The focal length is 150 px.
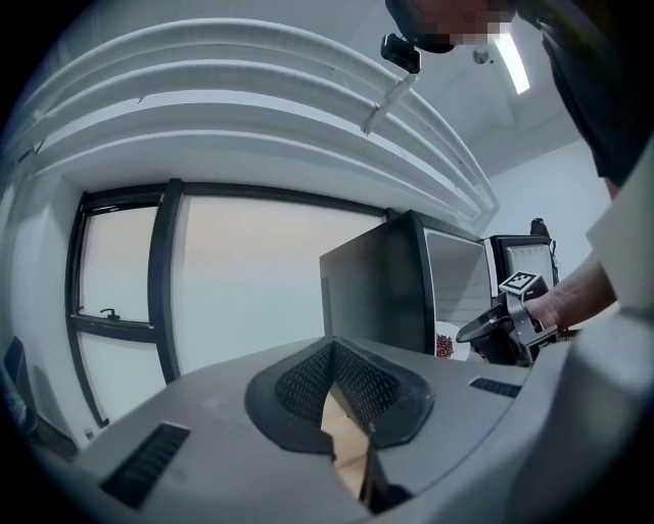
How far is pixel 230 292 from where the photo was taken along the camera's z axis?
77.0cm

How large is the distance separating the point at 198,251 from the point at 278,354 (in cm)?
97.6

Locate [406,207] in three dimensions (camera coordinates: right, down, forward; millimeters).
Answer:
(726, -507, 1326)

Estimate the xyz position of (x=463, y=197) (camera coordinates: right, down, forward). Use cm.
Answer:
(164.4, -78.5, 145.8)

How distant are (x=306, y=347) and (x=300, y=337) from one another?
2.947ft

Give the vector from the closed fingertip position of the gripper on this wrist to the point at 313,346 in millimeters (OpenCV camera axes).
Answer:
(-19, 3, -15)

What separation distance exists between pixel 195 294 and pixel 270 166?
2.707 feet

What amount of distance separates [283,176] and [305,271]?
1.998 feet

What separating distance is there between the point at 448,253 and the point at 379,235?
27.5 cm

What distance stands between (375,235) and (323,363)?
20.9 cm

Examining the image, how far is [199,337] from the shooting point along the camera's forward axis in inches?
25.58

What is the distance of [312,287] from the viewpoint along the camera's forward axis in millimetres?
968

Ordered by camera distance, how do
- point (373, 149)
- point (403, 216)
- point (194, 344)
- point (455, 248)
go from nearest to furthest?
1. point (403, 216)
2. point (455, 248)
3. point (194, 344)
4. point (373, 149)

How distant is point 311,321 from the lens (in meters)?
0.922

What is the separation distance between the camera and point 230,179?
793 mm

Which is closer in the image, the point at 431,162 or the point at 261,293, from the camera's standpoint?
the point at 261,293

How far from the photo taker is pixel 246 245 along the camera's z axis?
0.853 meters

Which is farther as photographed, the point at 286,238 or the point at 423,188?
the point at 423,188

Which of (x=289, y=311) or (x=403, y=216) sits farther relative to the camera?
(x=289, y=311)

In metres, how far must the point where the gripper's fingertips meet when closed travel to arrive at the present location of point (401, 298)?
0.131

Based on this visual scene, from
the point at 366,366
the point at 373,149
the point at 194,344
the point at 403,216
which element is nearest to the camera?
the point at 366,366

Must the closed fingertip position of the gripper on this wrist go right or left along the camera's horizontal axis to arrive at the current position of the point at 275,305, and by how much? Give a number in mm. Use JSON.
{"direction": "left", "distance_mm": 323}

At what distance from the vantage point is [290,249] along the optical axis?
37.83 inches

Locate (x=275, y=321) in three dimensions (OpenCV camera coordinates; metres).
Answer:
(-0.314, 0.355, 0.838)

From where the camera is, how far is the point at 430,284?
7.02 inches

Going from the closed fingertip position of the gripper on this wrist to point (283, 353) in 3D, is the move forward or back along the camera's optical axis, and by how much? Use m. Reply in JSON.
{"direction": "back", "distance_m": 0.027}

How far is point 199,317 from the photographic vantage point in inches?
26.46
